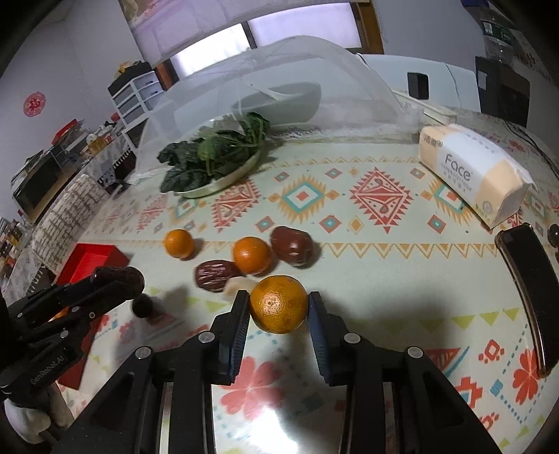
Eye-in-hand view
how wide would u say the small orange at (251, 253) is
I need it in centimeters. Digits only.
3.3
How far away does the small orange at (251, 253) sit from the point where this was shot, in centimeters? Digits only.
17.6
